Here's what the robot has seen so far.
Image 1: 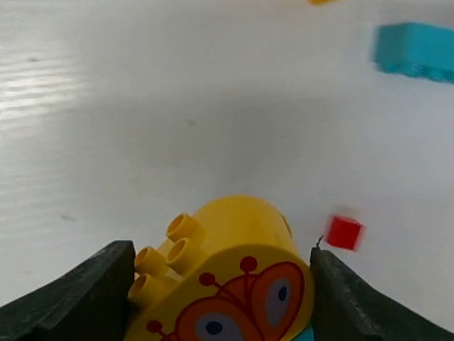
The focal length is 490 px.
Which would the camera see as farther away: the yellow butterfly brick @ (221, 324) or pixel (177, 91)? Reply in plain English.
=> Pixel (177, 91) is the more distant one.
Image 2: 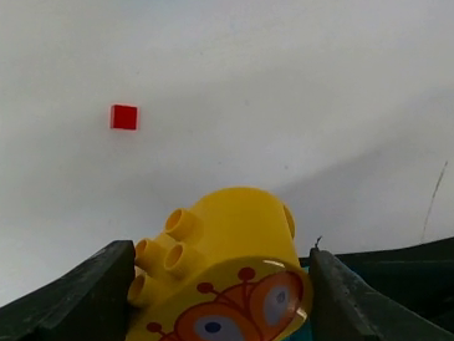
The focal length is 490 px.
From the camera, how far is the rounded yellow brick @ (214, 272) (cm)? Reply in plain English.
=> Roughly 12.4 cm from the viewpoint.
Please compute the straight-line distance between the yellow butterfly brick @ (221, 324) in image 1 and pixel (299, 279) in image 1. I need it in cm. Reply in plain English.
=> Straight line: 2.5 cm.
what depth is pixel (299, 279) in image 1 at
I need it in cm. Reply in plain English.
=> Around 13.1 cm.
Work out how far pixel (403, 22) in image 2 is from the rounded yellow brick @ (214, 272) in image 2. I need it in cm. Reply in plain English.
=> It's about 40.9 cm.
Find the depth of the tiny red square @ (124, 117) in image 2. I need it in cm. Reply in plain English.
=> Maybe 33.6 cm.
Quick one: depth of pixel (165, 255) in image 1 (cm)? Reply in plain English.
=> 14.1 cm or so.
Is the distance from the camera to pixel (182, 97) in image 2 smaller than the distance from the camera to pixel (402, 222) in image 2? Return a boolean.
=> true
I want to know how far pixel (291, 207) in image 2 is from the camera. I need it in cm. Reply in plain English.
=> I'd estimate 40.7 cm.
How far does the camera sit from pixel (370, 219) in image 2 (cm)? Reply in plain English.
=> Depth: 44.5 cm.
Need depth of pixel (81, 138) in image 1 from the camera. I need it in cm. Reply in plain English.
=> Estimated at 23.8 cm.
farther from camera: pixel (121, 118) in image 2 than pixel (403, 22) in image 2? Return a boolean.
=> false
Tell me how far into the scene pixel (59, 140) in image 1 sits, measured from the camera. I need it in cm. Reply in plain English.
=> About 23.6 cm from the camera.
